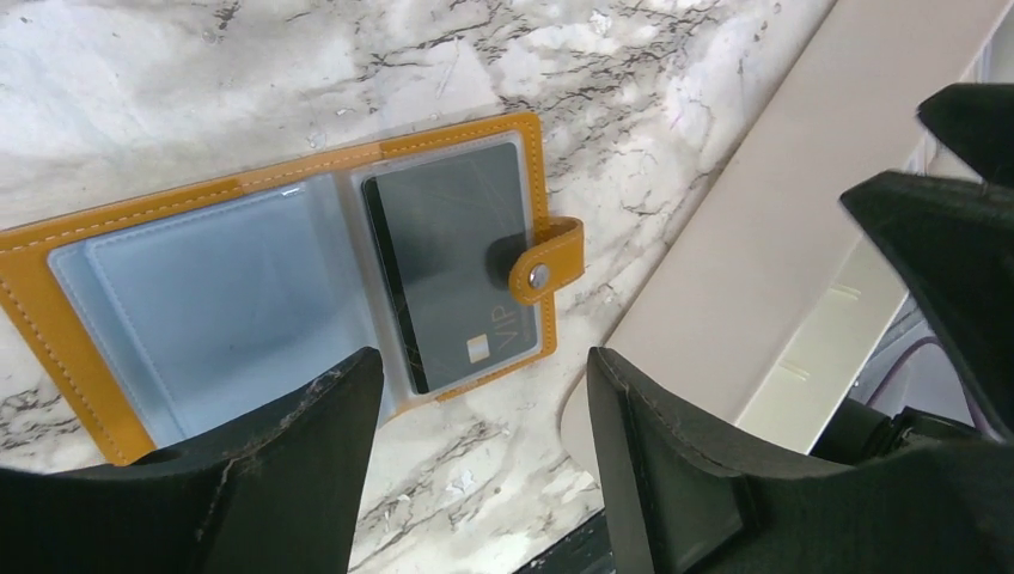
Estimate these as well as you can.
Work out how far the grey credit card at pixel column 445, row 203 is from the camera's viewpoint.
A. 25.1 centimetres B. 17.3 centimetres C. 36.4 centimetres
B. 17.3 centimetres
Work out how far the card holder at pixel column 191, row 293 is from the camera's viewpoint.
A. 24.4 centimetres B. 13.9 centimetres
B. 13.9 centimetres
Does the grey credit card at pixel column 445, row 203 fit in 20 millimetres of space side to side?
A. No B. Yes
A. No
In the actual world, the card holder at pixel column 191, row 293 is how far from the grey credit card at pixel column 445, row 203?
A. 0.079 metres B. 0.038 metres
A. 0.079 metres
